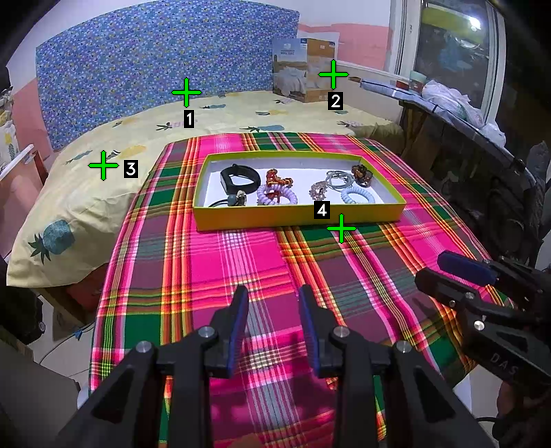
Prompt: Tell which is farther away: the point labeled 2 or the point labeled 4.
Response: the point labeled 2

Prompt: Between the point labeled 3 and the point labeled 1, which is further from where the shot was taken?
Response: the point labeled 1

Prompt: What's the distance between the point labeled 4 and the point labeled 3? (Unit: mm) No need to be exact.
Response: 732 mm

